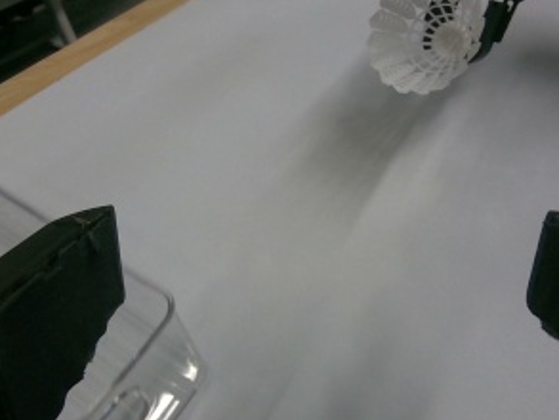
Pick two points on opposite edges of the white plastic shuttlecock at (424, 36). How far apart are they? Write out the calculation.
Real size: about 7.0 cm
Edge pixels: (371, 36), (479, 36)
Apparent size = 479 - 371 = 108 px
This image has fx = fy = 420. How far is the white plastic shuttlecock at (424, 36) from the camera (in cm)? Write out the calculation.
Distance from the camera = focal length * real size / apparent size = 420 * 7.0 / 108 = 27.2 cm
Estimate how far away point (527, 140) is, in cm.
33.6
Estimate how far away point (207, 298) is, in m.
0.257
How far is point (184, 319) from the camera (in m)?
0.249
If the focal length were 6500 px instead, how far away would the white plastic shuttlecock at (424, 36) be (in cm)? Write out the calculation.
Distance from the camera = focal length * real size / apparent size = 6500 * 7.0 / 108 = 421.3 cm
